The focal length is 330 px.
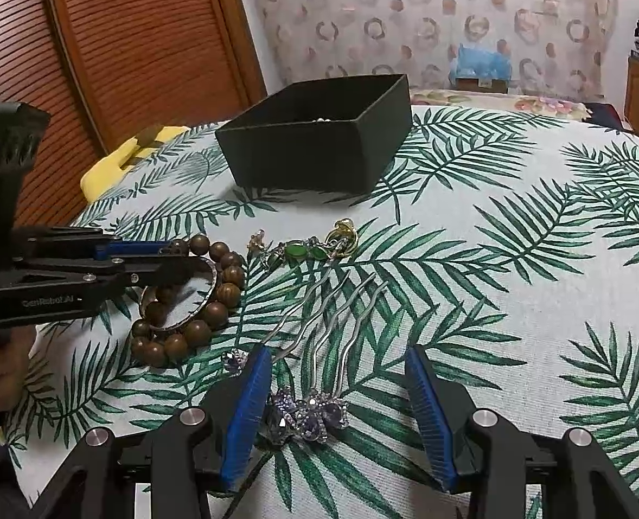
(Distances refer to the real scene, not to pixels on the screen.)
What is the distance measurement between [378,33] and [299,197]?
2.046m

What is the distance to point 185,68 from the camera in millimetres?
1033

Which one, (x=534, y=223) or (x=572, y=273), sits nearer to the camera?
(x=572, y=273)

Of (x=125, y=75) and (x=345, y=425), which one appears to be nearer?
(x=345, y=425)

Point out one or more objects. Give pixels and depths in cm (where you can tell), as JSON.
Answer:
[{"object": "brown wooden bead bracelet", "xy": [227, 292]}, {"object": "black box", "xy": [319, 159], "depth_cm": 22.6}, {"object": "yellow soft toy", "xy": [123, 159], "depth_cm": 68.1}]

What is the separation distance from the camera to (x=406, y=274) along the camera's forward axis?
0.170 meters

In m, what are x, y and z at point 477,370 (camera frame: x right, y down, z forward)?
(0.064, 0.046, 0.121)

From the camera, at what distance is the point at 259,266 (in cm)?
20.2

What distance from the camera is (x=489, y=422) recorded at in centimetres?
6.9

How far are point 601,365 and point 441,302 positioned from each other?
0.280 feet

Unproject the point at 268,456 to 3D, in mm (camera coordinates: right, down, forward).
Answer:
(-21, 78, 116)

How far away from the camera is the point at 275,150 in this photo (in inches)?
9.33

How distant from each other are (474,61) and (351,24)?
0.801 metres

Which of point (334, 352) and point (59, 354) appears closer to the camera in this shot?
point (334, 352)

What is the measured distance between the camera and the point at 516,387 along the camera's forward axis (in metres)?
0.110

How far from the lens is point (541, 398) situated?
0.103 metres

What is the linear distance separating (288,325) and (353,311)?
0.110 feet

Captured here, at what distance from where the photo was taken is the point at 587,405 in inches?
3.63
